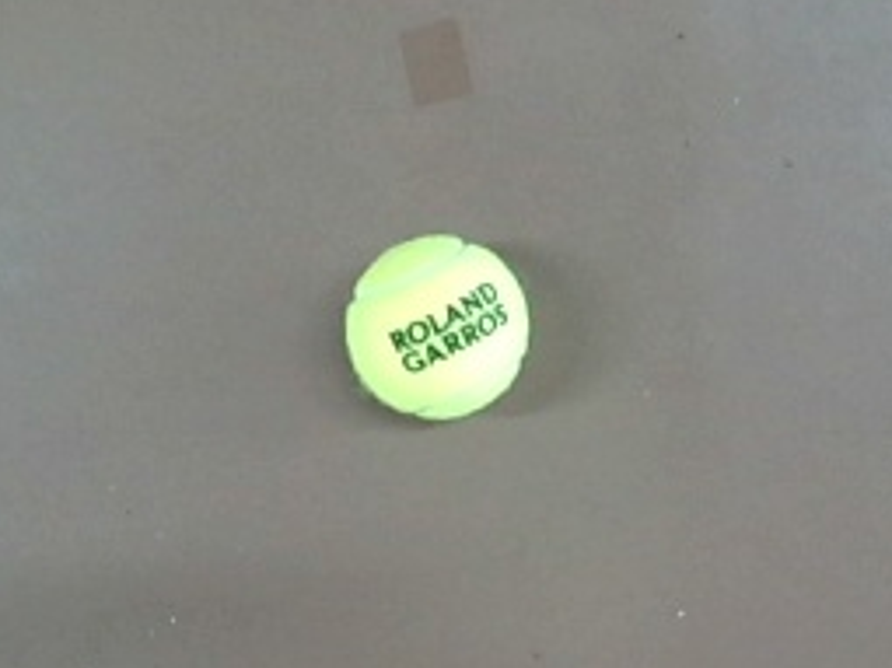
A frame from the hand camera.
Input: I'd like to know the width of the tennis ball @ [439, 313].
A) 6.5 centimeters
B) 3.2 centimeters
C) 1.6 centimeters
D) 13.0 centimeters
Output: A
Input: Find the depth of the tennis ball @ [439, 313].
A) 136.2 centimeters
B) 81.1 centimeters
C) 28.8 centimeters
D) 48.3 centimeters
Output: D
